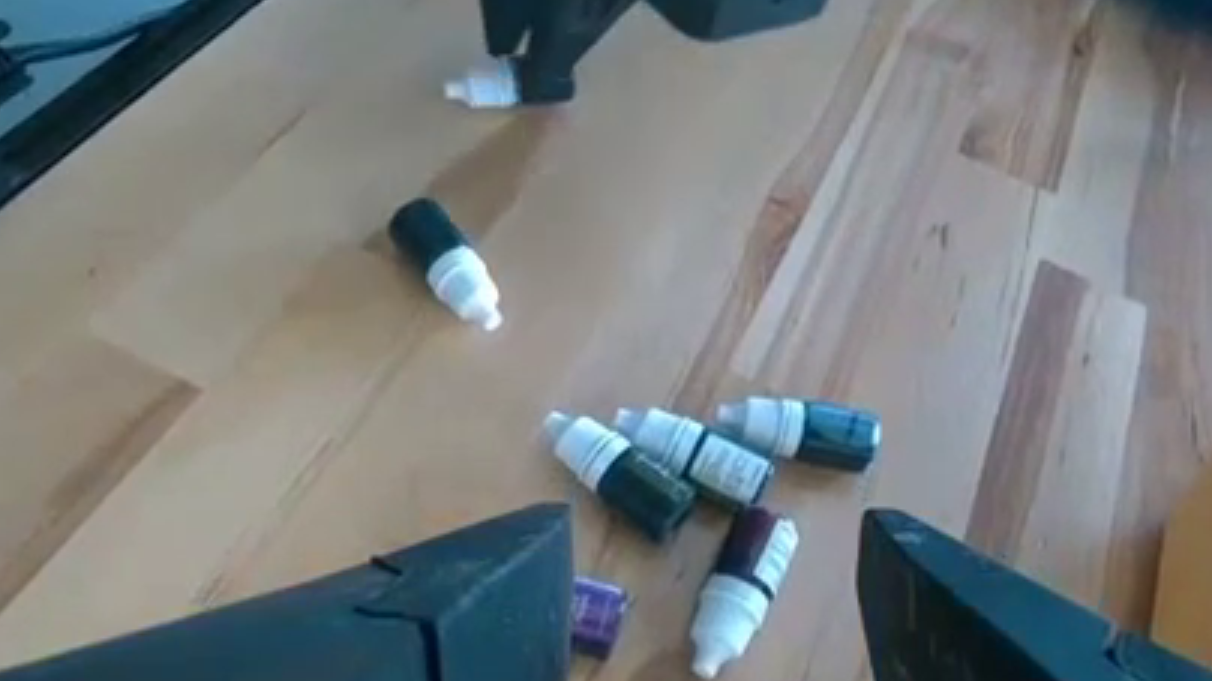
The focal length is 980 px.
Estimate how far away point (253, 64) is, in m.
0.357
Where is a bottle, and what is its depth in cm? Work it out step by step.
Position in the image: (694, 451)
Edge pixels: (616, 415), (762, 491)
Apparent size = √((762 − 616)² + (491 − 415)²) = 165 px
Real size ≈ 4.8 cm
Distance from the camera = focal length × real size ÷ apparent size = 980 × 4.8 ÷ 165 = 28.5 cm
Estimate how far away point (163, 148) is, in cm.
32.9
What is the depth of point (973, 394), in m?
0.330
